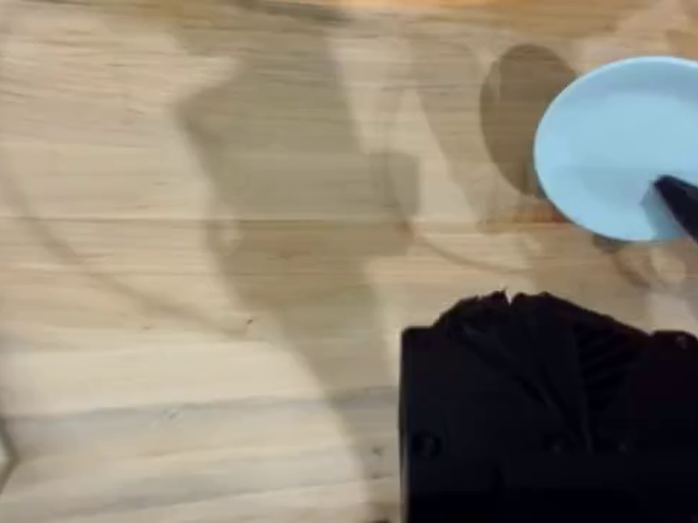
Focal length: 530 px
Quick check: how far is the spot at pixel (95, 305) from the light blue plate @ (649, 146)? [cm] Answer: approx. 35.4 cm
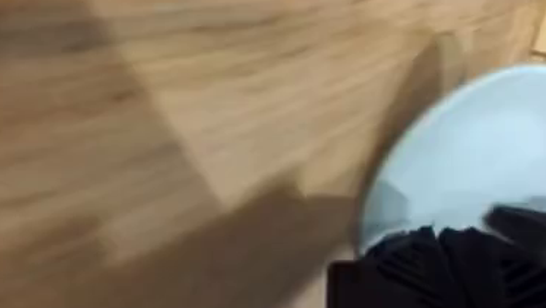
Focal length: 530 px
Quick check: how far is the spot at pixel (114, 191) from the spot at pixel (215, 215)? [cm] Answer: approx. 3.2 cm
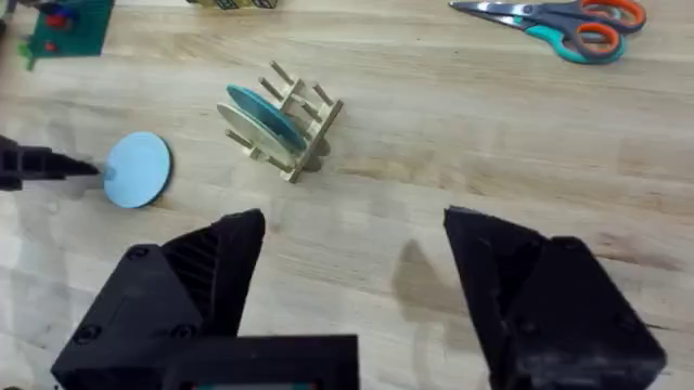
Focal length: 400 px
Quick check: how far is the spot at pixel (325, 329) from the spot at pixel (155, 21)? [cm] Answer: approx. 55.6 cm
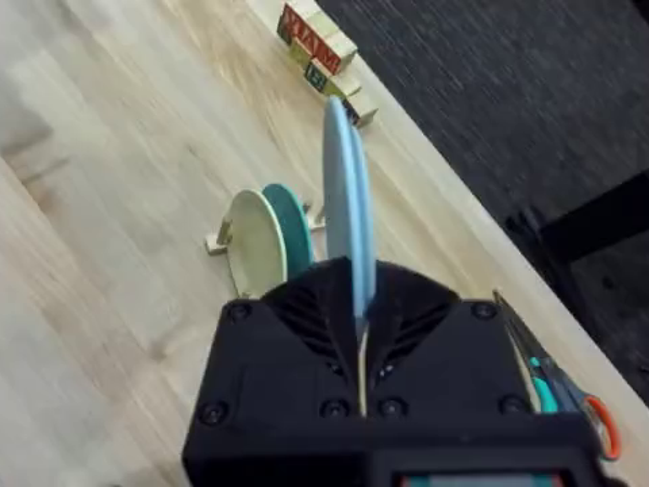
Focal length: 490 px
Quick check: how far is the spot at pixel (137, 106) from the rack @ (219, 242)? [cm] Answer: approx. 17.5 cm
